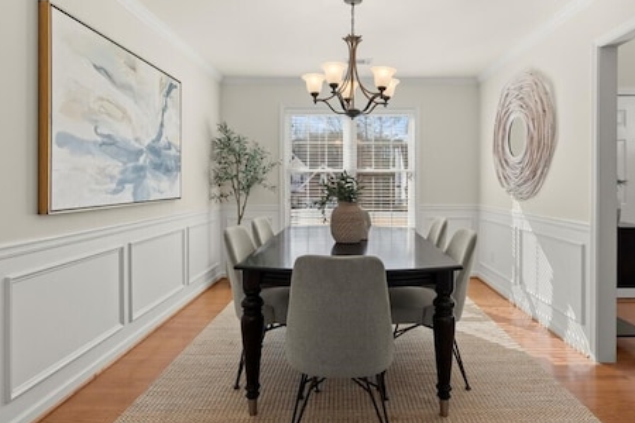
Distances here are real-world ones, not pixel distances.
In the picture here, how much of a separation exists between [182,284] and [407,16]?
314cm

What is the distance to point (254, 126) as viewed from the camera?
600 centimetres

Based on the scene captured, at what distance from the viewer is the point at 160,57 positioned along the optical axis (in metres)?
4.07

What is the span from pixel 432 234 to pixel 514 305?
1.56 meters

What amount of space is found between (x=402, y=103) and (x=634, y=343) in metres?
3.60

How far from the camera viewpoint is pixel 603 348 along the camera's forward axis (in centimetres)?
310

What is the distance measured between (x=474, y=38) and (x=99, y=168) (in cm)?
327

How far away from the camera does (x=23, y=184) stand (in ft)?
7.99

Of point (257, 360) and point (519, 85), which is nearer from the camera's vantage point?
point (257, 360)

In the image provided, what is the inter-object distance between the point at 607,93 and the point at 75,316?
353 cm

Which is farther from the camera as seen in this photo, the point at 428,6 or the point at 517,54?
the point at 517,54

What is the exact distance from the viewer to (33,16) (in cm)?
246

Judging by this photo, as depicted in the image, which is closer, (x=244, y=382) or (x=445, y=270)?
(x=445, y=270)

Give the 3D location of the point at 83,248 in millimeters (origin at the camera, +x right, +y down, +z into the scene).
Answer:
(-1357, 213, 2964)

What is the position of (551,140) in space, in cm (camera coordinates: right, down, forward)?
(186, -57, 373)

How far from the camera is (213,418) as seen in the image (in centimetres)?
252

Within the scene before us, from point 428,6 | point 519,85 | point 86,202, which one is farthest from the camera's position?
point 519,85

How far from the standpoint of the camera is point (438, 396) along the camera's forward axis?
99.6 inches

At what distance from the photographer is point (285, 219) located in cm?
611

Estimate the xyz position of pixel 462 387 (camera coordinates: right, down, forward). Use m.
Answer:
(0.83, 1.00, 2.78)

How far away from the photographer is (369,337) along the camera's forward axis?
6.60 feet

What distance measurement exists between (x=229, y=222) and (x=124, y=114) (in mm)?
2783

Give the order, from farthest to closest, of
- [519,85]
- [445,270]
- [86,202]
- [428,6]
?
[519,85]
[428,6]
[86,202]
[445,270]
